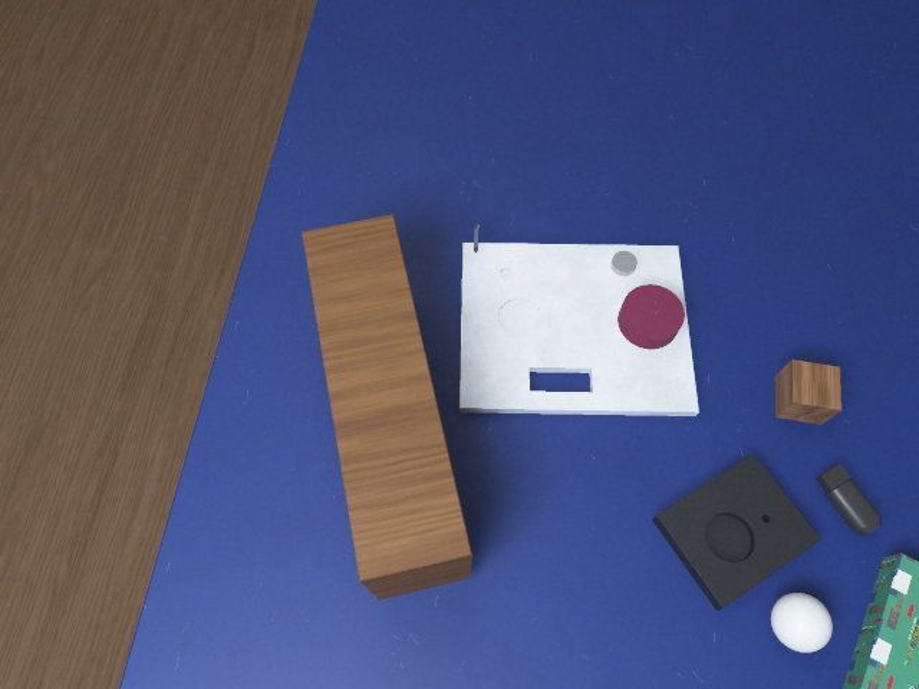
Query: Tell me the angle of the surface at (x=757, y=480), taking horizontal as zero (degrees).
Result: 0 deg
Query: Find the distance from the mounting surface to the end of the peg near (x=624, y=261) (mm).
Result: 7mm
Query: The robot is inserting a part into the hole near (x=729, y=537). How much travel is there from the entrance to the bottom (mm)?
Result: 8mm
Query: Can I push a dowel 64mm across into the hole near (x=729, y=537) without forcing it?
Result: Nope
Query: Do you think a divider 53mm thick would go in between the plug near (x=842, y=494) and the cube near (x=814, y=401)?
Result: Nope
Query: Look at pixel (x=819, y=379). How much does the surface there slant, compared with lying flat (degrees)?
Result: 0 deg
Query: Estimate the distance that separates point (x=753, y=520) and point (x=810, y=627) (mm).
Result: 83mm
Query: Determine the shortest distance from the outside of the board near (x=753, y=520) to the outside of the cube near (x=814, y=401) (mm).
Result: 46mm
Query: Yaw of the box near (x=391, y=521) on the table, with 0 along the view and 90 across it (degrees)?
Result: 13 deg
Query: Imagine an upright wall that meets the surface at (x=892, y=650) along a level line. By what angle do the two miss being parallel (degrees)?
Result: 90 deg
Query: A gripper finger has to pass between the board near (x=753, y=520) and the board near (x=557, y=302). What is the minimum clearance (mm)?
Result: 49mm
